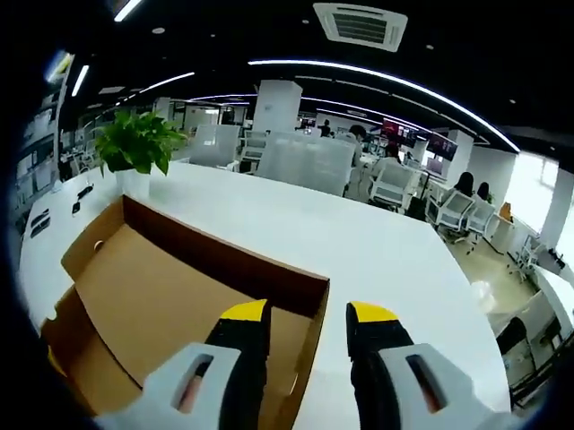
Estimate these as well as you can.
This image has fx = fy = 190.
Input: Pixel 300,201: more than 10 inches from the lens or not?
(A) Yes
(B) No
Output: (A)
Input: Seen from the camera, which is farther off, pixel 395,79 or pixel 420,288?
(A) pixel 420,288
(B) pixel 395,79
Output: (B)
Input: From where this photo was taken, how far away is pixel 373,107?
(A) 176 inches
(B) 331 inches
Output: (A)
Input: How far are pixel 334,223 and pixel 373,107 from each other?
(A) 119 inches
(B) 213 inches
(C) 379 inches
Output: (B)
Input: Is pixel 170,107 nearer than 80 inches to the camera or not?
(A) No
(B) Yes
Output: (A)
Input: Tell me the distance from the viewpoint to pixel 334,223.
(A) 23 inches
(B) 5 inches
(C) 2 inches
(D) 11 inches
Output: (A)
Input: What's the camera depth reading for pixel 242,293?
(A) 9 inches
(B) 18 inches
(C) 13 inches
(D) 6 inches
Output: (D)
Input: What's the distance between pixel 170,107 and pixel 242,293?
(A) 255 inches
(B) 824 inches
(C) 1480 inches
(D) 458 inches
Output: (A)
